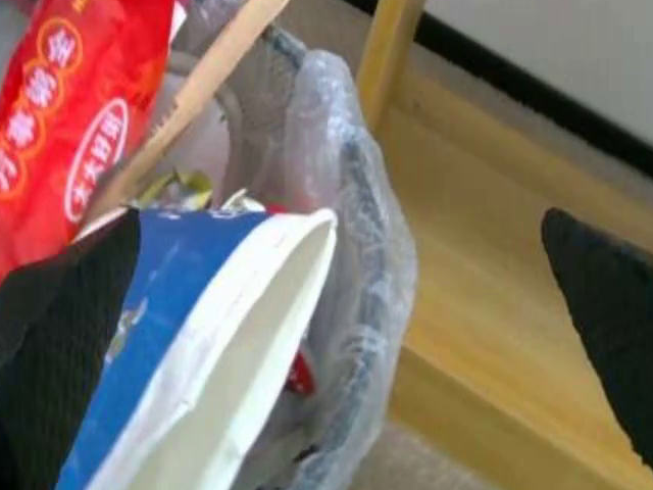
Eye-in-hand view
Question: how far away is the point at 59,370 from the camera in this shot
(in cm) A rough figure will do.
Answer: roughly 8 cm

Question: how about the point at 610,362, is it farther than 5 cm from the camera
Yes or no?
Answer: yes

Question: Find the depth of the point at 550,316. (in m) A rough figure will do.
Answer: roughly 0.52 m

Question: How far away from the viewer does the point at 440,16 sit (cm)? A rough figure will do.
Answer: roughly 95 cm

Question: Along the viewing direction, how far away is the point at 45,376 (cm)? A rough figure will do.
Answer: roughly 8 cm

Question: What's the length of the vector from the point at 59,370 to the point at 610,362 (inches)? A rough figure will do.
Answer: roughly 4 in

